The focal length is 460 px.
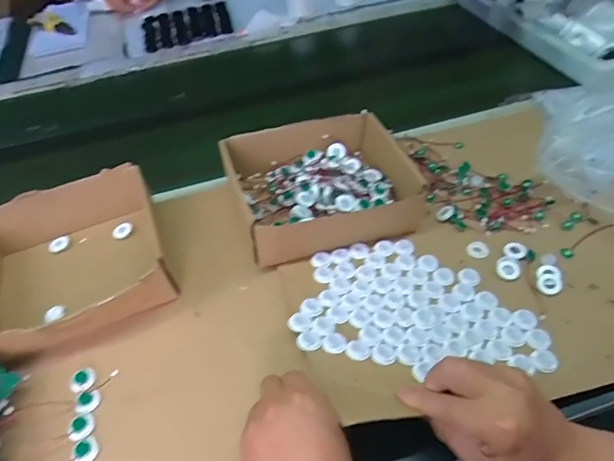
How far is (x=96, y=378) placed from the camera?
463mm

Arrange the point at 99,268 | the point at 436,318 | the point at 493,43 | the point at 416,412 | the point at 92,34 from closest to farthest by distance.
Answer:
the point at 416,412, the point at 436,318, the point at 99,268, the point at 493,43, the point at 92,34

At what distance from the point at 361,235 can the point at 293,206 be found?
97mm

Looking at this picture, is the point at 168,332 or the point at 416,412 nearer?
the point at 416,412

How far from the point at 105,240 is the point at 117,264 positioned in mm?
49

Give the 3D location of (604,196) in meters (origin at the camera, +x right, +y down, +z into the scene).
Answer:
(0.355, -0.040, 0.546)

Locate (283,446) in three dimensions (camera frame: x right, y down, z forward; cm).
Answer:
(-1.7, 15.4, 32.7)

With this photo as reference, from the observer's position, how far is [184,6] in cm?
111.0

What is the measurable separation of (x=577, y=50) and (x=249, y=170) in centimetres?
58.1

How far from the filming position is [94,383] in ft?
1.507

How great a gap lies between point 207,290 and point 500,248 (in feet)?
1.131

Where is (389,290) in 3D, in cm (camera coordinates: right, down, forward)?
(8.9, 6.5, 49.3)

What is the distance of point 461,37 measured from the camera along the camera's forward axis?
100.2 cm

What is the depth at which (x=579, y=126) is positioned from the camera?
54.7cm

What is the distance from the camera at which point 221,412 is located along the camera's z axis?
0.427 metres

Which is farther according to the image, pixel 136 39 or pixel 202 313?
pixel 136 39

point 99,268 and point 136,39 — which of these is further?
point 136,39

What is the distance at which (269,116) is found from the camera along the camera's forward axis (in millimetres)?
1020

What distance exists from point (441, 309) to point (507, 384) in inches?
5.26

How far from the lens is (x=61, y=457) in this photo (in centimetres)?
41.4

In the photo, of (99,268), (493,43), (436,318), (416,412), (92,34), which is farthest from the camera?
(92,34)

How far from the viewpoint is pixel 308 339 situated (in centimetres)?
44.0

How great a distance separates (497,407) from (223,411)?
240 mm
